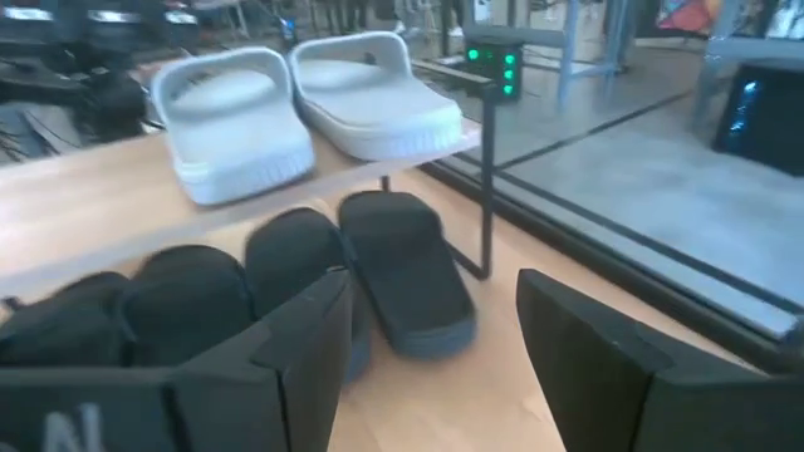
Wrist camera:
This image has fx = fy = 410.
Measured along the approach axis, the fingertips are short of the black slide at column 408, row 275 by 21 cm.
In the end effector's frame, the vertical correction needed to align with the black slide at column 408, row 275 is 10 cm down.
